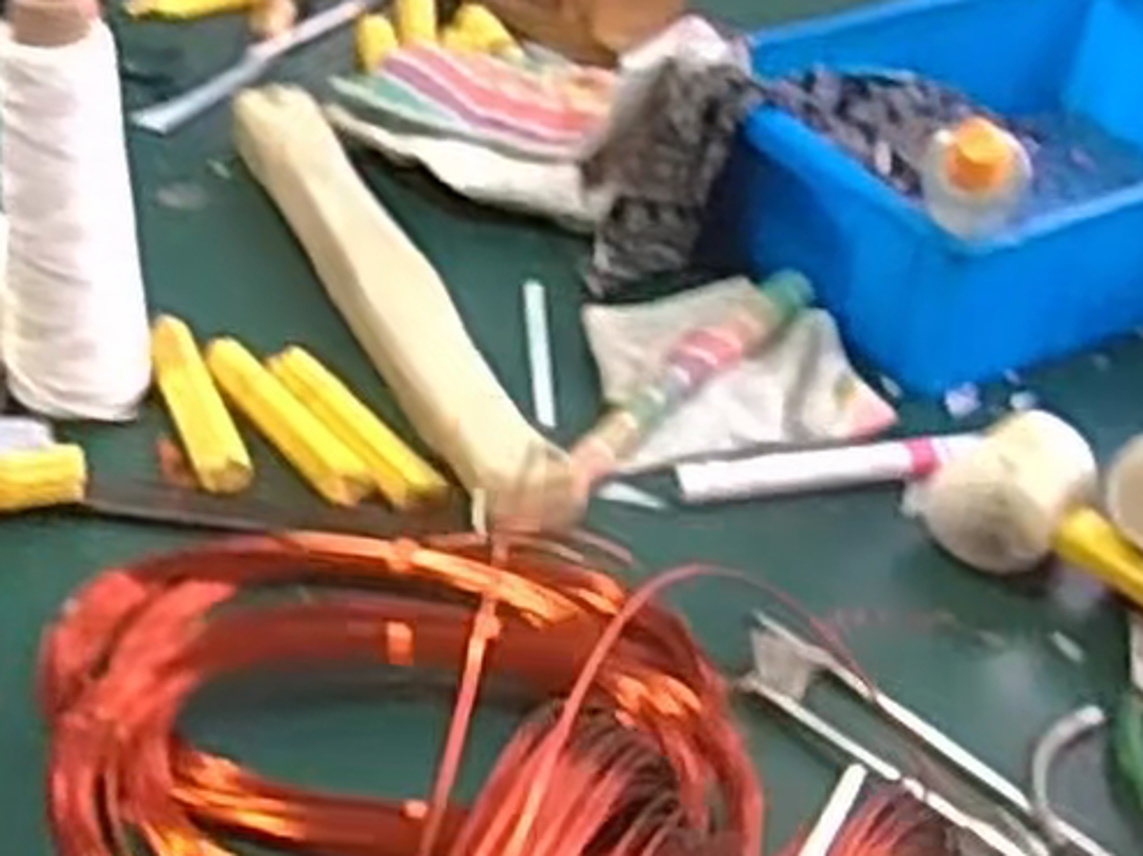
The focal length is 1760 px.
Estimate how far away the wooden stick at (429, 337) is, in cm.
78.6
